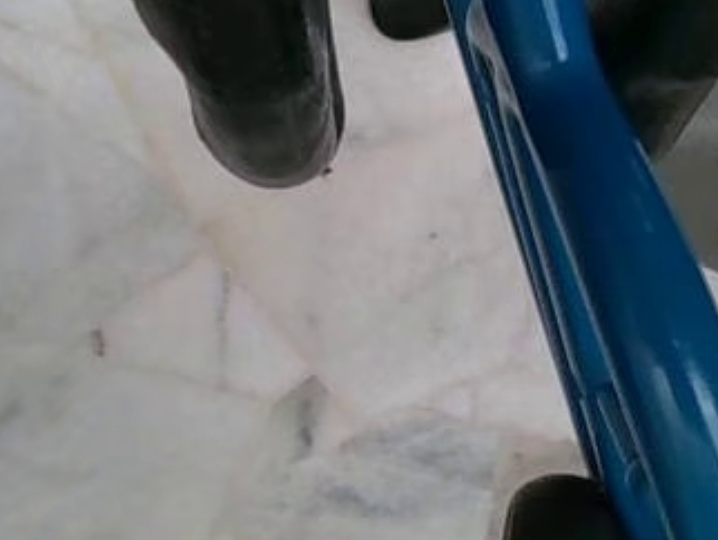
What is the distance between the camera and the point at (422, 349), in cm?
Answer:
97.4 centimeters.
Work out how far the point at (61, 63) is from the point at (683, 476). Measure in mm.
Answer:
767 millimeters.
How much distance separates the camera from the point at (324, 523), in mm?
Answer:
1099 millimeters.
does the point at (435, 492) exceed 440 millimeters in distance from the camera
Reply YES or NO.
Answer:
YES.
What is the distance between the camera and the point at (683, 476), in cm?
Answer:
6.8 centimeters.
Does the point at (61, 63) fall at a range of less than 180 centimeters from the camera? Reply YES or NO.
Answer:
YES.
